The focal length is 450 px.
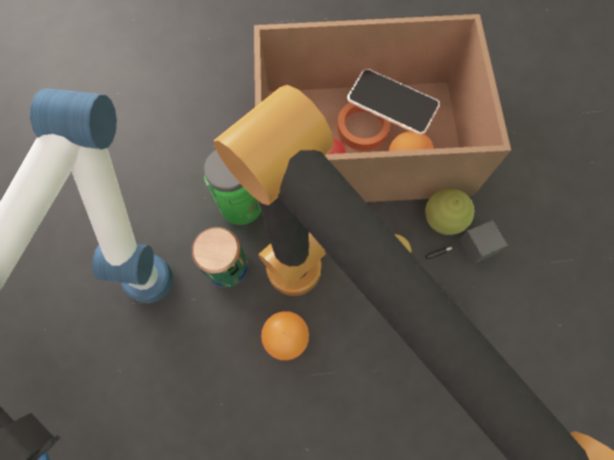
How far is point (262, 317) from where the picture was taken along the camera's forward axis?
767 millimetres

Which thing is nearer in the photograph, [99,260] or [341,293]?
[99,260]

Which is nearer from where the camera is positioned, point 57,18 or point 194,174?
point 194,174

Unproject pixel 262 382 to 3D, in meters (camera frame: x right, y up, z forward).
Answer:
(-0.072, -0.247, 0.732)

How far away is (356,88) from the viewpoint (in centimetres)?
81.3

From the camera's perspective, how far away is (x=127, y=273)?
649mm

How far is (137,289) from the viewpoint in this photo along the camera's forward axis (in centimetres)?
74.9

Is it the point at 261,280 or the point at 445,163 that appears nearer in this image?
the point at 445,163

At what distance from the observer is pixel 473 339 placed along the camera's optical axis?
1.202 feet

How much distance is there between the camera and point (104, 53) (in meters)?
0.95

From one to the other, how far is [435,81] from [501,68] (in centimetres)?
14.6

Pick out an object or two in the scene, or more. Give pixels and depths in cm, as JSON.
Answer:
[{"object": "can", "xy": [220, 257], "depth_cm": 68.8}, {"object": "jar", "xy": [229, 193], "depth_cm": 69.5}, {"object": "phone", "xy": [393, 102], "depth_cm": 80.3}, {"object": "block", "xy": [483, 241], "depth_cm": 75.6}]

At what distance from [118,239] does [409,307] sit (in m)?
0.42

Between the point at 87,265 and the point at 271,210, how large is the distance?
0.49 metres

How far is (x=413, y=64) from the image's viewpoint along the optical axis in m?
0.86

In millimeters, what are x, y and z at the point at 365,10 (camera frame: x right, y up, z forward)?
(126, 479, 987)

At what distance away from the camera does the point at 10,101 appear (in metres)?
0.92

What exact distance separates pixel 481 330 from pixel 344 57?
53.7cm
